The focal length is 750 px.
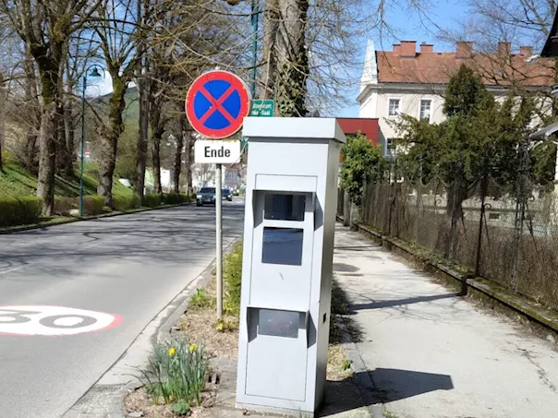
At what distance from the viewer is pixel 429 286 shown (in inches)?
557

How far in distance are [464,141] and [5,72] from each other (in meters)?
24.0

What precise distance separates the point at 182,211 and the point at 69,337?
4000cm

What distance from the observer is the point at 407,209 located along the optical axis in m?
20.6

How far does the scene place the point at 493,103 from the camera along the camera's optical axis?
29006 mm

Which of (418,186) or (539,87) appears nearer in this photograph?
(418,186)

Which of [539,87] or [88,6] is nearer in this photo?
[88,6]

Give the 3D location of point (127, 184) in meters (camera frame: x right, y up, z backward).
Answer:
(-15.84, 2.65, -77.45)

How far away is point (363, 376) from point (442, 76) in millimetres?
76215

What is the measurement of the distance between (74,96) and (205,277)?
721 inches

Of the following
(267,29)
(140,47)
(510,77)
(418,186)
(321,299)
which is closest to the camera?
(321,299)

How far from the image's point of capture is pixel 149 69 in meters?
36.1

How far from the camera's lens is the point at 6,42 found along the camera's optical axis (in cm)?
3743

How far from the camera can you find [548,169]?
2995 cm

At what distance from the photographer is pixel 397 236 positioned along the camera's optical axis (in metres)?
22.2

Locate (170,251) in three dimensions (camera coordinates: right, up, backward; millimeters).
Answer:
(-2902, -1131, -19788)

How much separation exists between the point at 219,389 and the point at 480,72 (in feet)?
114

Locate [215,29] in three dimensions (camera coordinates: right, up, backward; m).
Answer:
(-1.10, 3.04, -12.89)

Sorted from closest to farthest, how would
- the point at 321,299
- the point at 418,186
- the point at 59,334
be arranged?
the point at 321,299 < the point at 59,334 < the point at 418,186

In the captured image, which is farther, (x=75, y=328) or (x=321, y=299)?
(x=75, y=328)

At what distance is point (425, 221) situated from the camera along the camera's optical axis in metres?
18.2

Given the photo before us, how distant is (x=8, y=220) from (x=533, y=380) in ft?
71.3

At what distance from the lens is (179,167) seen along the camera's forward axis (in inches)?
2714
